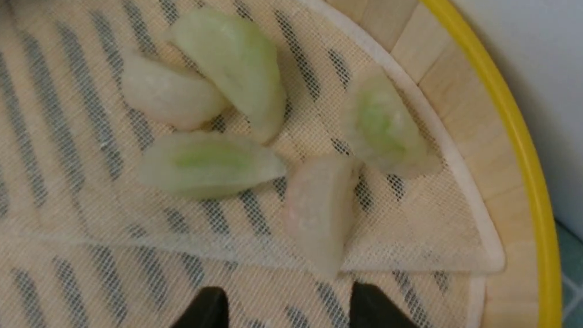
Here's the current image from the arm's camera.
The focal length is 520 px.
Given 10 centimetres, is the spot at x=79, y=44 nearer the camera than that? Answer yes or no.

no

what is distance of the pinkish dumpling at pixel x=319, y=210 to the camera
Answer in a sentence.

Seen from the camera, the pinkish dumpling at pixel x=319, y=210 lies at a depth of 20.0 centimetres.

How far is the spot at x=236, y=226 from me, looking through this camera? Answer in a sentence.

The distance from the camera to the spot at x=236, y=226 is 20.1 centimetres.

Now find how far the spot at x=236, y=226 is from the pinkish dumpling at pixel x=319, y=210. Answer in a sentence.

The distance from the pinkish dumpling at pixel x=319, y=210 to the spot at x=236, y=226 is 3.3 centimetres.

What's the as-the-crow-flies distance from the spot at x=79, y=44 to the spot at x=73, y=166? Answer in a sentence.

The 3D distance between the spot at x=79, y=44 and the spot at x=73, y=166 comes to 5.1 centimetres.

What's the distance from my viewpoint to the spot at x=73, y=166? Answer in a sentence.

Relative to the camera, the spot at x=73, y=166 sits at a depth of 19.9 centimetres.

